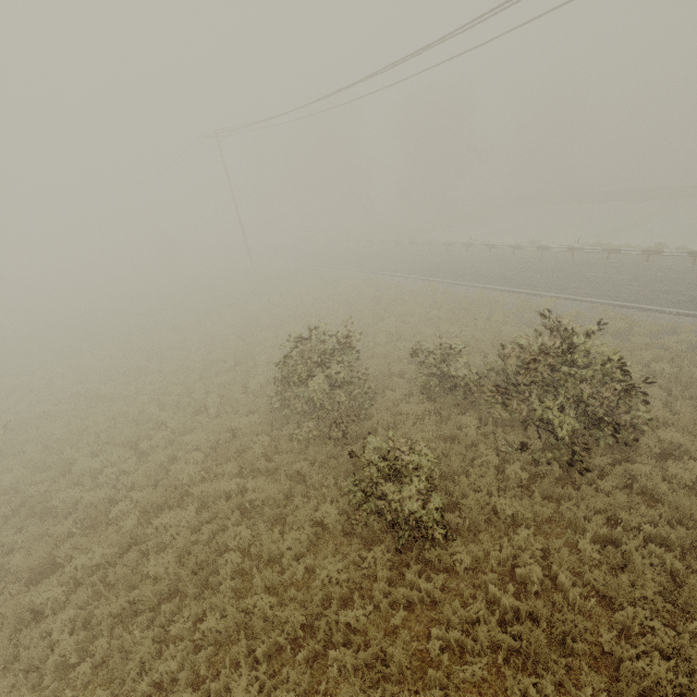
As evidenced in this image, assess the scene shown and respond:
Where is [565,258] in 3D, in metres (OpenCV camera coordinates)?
(14.62, -6.05, 23.45)

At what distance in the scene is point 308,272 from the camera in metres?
30.3

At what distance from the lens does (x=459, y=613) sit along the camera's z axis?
19.2ft

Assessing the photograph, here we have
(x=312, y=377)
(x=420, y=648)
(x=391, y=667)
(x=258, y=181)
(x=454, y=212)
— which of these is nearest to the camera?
(x=391, y=667)

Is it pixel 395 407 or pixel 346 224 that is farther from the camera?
pixel 346 224

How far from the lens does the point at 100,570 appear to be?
301 inches

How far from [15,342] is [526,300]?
1282 inches

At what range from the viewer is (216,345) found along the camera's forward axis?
1811cm

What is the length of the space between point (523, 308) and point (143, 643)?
18.0 m

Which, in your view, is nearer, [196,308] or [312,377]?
[312,377]

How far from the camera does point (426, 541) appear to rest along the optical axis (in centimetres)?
684

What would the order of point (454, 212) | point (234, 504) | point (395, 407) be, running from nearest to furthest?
point (234, 504) → point (395, 407) → point (454, 212)

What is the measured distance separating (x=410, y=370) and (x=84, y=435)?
472 inches

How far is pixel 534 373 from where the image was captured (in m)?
7.52

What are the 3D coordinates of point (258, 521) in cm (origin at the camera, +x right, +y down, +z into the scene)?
(-214, 411, 829)

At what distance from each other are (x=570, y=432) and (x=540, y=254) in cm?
2264

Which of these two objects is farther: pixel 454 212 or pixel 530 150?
pixel 530 150

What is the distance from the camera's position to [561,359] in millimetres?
8250

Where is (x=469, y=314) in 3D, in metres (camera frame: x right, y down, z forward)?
(5.99, -1.69, 17.20)
